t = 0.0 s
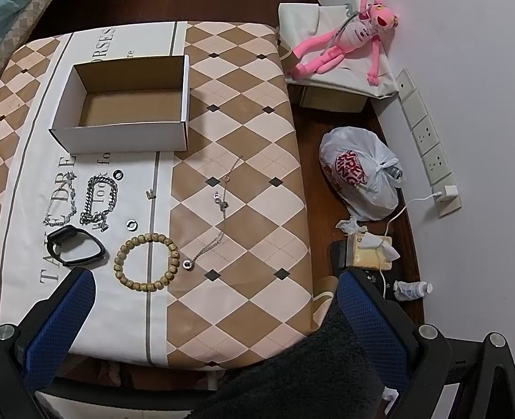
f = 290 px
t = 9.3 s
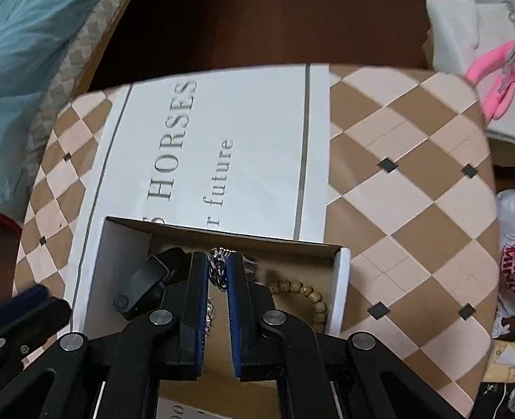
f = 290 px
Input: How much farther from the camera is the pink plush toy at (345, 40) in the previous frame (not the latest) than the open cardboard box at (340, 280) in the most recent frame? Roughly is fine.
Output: 648 millimetres
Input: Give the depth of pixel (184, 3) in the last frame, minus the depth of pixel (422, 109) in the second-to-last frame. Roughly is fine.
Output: 342 millimetres
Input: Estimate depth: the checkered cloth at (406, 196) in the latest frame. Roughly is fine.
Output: 224 millimetres
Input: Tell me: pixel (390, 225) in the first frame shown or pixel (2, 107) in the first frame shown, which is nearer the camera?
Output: pixel (2, 107) in the first frame shown
